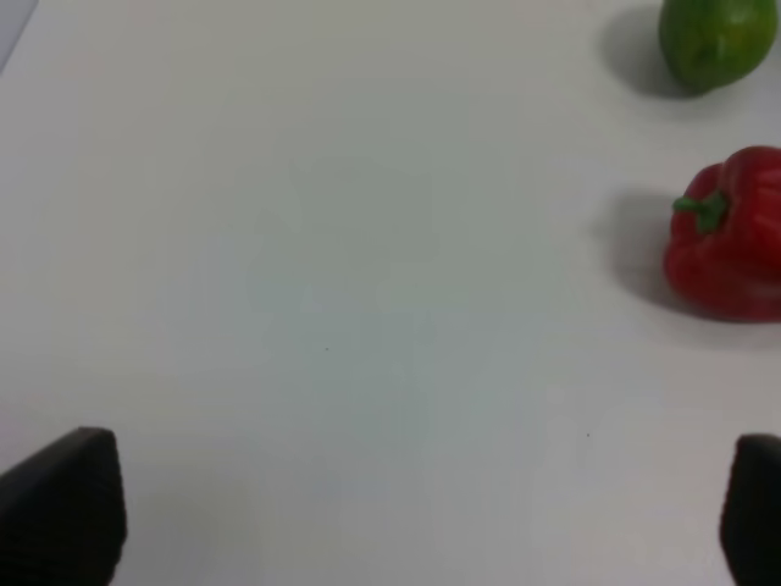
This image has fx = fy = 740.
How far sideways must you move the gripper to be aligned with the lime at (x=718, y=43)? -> 7.0 inches right.
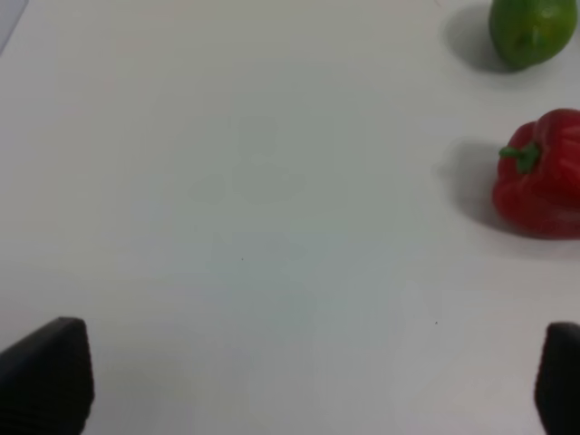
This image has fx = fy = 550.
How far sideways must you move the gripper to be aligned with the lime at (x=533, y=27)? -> 7.0 inches right.
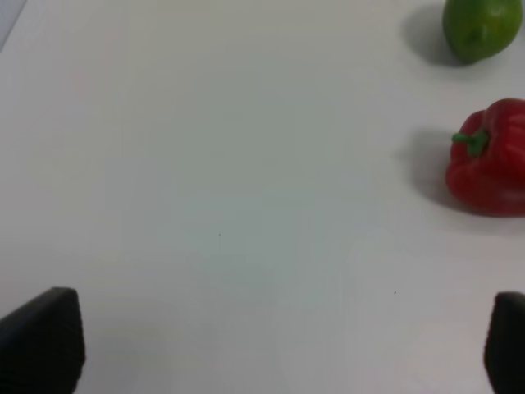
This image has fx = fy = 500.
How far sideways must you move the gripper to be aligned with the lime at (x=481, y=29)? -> 7.0 inches right.
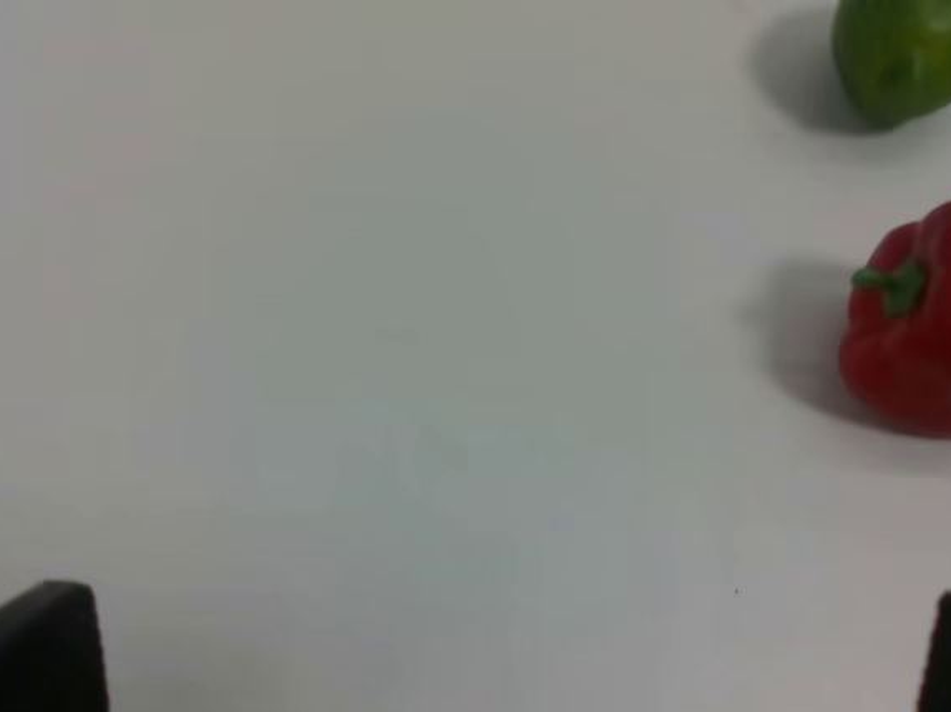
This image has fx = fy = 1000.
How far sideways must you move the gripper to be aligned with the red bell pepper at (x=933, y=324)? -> 6.4 inches right.
